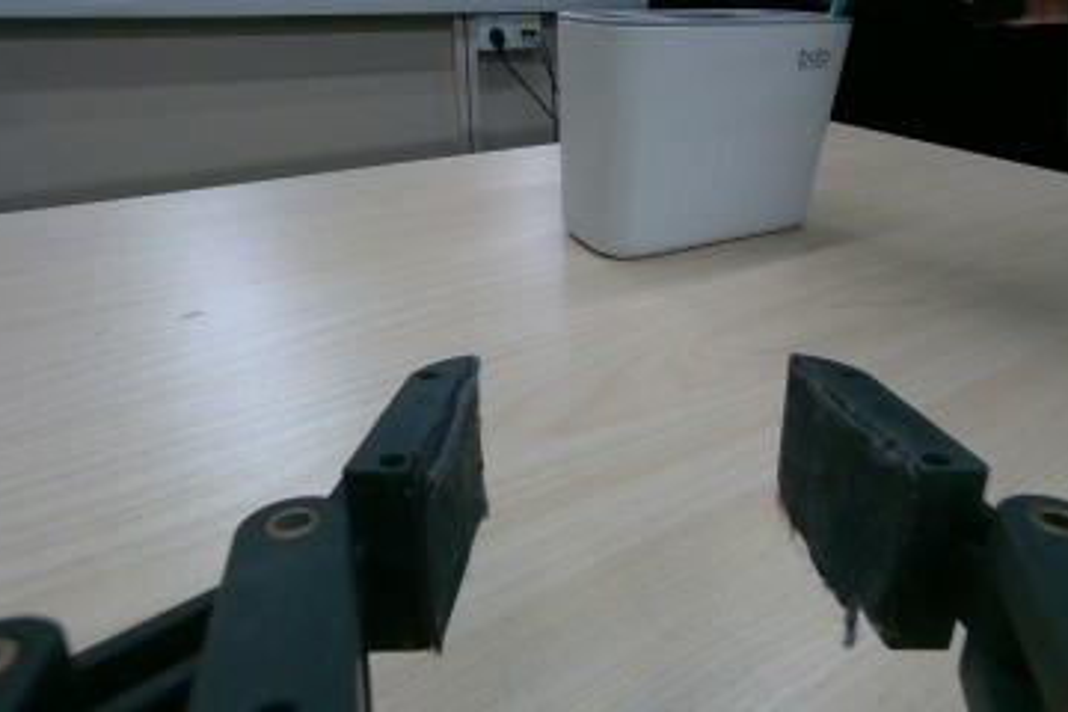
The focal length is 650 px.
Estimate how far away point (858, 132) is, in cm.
63.5
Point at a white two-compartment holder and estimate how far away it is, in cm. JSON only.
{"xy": [695, 126], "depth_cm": 30.8}
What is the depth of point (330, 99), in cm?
149.5
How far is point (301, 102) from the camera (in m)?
1.463
